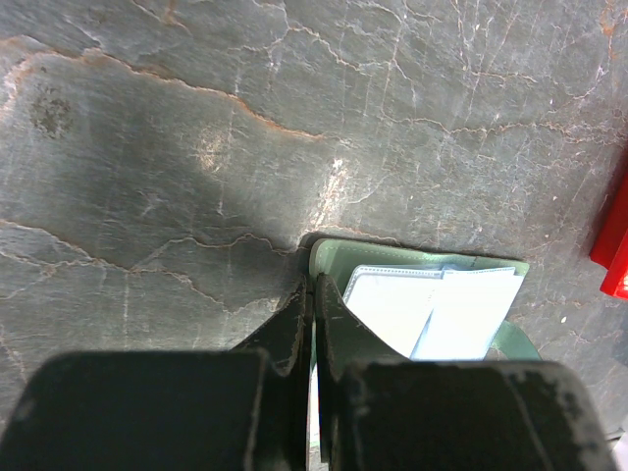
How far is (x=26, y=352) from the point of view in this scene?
0.358 feet

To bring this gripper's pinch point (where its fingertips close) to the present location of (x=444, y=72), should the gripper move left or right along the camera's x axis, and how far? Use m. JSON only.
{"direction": "right", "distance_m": 0.050}

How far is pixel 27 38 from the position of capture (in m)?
0.084

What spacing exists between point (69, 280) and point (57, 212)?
0.80 inches

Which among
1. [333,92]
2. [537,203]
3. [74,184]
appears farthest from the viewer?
[537,203]

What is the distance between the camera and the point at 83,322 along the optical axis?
4.50 inches

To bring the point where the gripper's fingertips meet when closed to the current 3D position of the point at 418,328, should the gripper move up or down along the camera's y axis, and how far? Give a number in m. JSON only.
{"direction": "down", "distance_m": 0.026}

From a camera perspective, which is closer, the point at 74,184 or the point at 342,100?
the point at 74,184

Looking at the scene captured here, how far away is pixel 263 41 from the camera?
4.28 inches

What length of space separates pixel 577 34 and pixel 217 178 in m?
0.179

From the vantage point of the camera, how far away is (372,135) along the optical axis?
14.1 centimetres

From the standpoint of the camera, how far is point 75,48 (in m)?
0.088

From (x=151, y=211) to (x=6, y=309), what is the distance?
0.045 meters

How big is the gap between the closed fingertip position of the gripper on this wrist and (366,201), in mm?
39

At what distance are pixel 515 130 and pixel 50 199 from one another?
0.613 feet

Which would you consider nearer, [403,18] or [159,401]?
[159,401]

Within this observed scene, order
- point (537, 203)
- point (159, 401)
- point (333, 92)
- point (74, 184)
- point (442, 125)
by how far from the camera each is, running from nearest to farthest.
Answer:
point (159, 401) → point (74, 184) → point (333, 92) → point (442, 125) → point (537, 203)

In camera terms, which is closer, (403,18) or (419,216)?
(403,18)

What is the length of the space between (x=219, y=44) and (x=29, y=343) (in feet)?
0.328

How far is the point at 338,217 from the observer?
0.484 ft

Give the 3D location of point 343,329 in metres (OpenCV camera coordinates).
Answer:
(0.006, 0.022, 0.093)

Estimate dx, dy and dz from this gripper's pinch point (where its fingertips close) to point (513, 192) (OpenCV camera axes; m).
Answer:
(0.104, -0.043, 0.051)

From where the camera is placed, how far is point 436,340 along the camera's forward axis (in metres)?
0.206

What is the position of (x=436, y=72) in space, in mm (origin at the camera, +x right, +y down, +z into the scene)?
(44, -62, 144)

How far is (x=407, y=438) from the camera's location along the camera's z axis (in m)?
0.029

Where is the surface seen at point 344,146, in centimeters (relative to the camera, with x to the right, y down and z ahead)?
(0.9, -3.2, 13.7)

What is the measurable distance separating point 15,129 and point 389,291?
0.455ft
